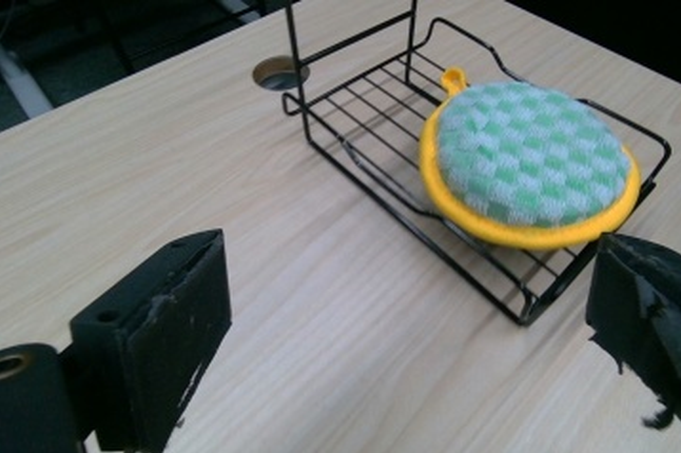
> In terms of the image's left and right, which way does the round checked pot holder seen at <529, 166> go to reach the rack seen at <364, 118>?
Left.
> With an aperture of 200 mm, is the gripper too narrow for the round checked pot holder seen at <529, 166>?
No.
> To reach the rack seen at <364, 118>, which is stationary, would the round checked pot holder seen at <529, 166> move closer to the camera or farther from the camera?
Farther.
